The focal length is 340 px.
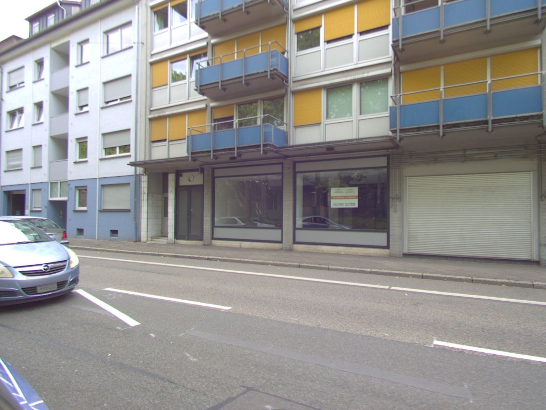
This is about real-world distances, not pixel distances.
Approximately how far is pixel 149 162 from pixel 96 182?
5550mm

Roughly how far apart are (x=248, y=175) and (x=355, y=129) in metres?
4.67

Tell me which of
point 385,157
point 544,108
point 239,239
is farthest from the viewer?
point 239,239

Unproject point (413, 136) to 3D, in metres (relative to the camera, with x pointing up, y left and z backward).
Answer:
(1.90, -4.03, -9.71)

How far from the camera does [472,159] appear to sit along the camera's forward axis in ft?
33.1

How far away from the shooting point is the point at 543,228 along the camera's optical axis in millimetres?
9170

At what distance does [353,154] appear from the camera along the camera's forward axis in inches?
467

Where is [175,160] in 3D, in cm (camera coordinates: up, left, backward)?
(185, 420, -1471)

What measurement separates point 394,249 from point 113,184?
1471cm

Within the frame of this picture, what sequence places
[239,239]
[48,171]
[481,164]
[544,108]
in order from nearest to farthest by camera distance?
1. [544,108]
2. [481,164]
3. [239,239]
4. [48,171]

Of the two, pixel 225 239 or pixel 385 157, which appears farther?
pixel 225 239

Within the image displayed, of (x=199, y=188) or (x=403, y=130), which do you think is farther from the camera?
(x=199, y=188)

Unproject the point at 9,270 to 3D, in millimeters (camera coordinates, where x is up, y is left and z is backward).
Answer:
(-1019, 4211, -5507)

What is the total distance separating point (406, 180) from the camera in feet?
36.2

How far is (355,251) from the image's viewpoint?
11.8 metres

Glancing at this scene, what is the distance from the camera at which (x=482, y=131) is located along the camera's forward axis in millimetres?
9140

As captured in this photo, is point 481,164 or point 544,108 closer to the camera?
point 544,108

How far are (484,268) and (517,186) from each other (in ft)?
8.16

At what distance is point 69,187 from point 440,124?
65.7ft

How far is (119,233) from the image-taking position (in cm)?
1788

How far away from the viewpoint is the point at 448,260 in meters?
10.3

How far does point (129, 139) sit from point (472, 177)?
620 inches

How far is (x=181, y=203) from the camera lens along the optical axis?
52.4 ft
